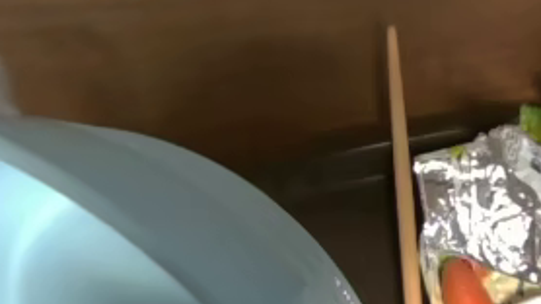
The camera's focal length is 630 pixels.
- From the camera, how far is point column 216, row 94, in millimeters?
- 320 millimeters
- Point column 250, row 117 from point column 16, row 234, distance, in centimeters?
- 17.4 centimeters
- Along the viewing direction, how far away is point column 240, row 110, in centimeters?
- 31.5 centimeters
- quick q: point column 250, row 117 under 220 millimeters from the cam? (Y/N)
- N
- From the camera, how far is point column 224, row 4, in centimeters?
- 33.8 centimeters
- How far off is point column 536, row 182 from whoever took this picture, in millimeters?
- 251 millimeters
